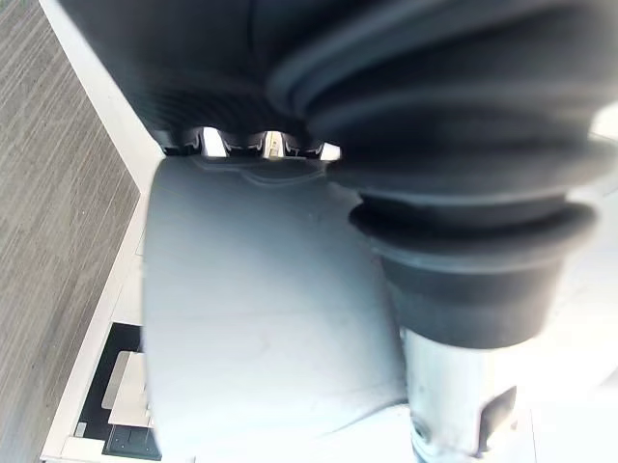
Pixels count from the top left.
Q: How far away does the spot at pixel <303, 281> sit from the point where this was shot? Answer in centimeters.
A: 7.8 centimeters
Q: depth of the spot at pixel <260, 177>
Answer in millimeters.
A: 88 millimeters
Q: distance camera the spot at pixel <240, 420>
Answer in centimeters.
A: 7.3 centimeters
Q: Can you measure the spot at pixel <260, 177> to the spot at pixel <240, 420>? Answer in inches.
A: 2.6 inches
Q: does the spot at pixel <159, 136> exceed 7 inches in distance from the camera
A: no
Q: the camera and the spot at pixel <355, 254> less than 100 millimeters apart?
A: yes
